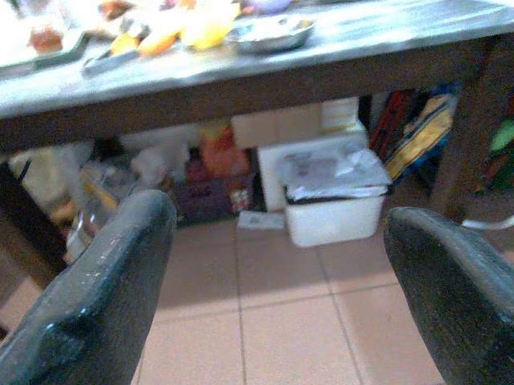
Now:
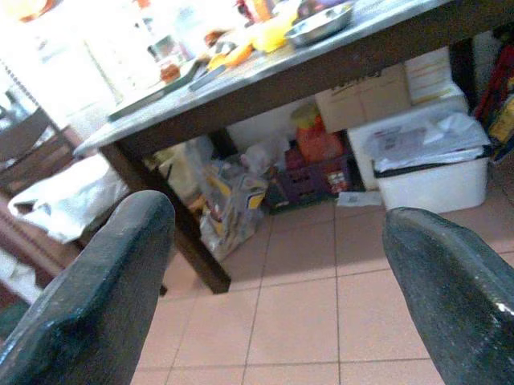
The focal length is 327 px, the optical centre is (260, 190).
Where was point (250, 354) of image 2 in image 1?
out of view
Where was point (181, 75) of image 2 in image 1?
[65, 48]
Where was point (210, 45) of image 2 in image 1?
[109, 17]
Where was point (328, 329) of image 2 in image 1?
[231, 373]
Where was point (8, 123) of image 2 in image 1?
out of view
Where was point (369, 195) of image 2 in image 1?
[271, 217]
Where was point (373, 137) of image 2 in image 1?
[284, 160]
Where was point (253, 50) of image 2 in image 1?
[176, 41]
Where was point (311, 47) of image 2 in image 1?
[261, 59]
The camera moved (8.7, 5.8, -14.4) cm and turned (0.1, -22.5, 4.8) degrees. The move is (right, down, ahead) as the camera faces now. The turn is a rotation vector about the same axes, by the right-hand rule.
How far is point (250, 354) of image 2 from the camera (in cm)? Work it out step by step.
Match in image 1: out of view, so can't triangulate
Estimated depth ≈ 93.5 cm
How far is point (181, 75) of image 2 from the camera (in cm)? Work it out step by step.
Match in image 1: (65, 48)
Lens distortion: small
Without the rotation = (65, 48) rotated by (-0.1, 22.5, -4.8) degrees = (203, 78)
Parallax in x = 203 - 181 = 22 px
Pixels from centre = 203 - 260 = -57 px
Depth = (focal length * move right - pixels from centre * move ahead) / parallax = (327 * 8.7 - (-57) * (-14.4)) / 22 = (2844.9 - 820.8) / 22 = 2024.1 / 22 = 92.0 cm
